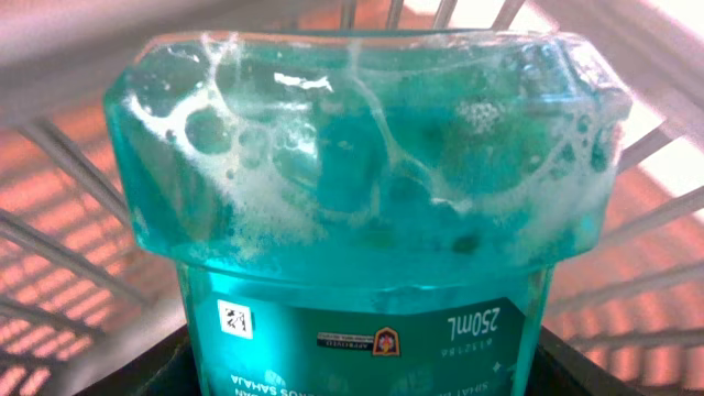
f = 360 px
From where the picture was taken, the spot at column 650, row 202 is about 19.9 centimetres away.
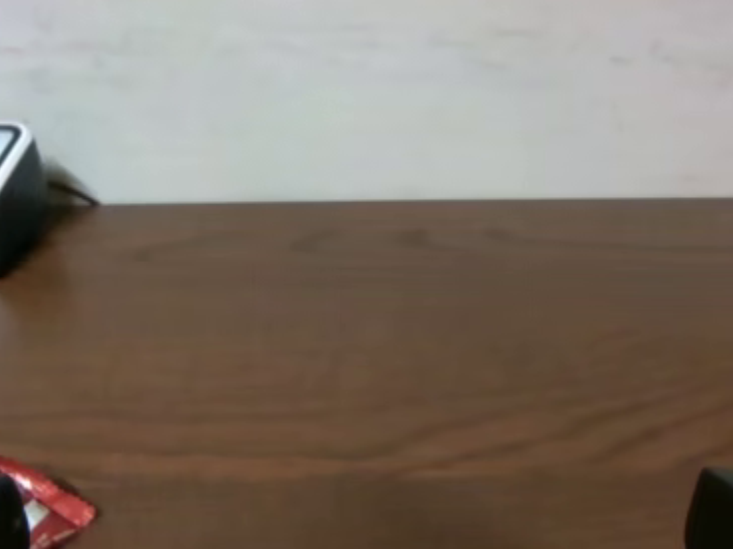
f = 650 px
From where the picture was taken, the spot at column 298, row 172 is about 58.9 centimetres away.
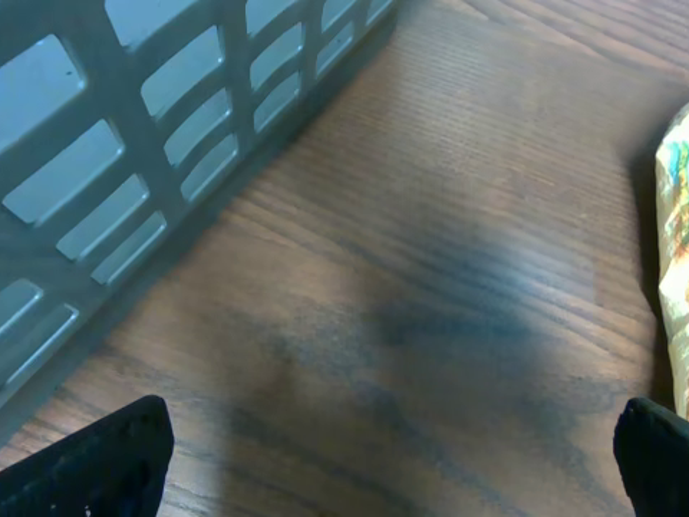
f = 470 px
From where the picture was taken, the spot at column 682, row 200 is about 17.5 centimetres away.
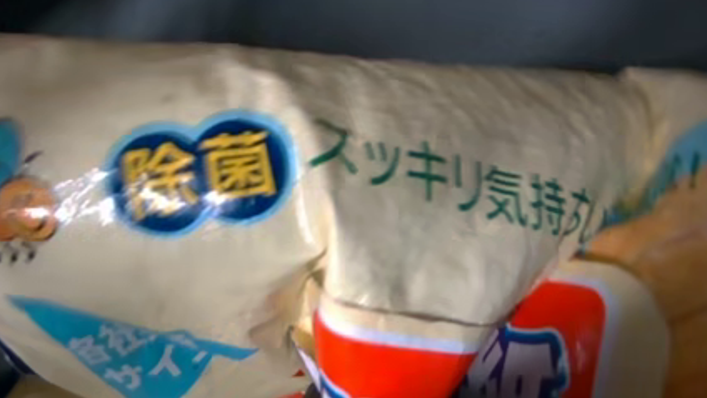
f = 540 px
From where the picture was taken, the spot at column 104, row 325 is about 8.7 centimetres away.
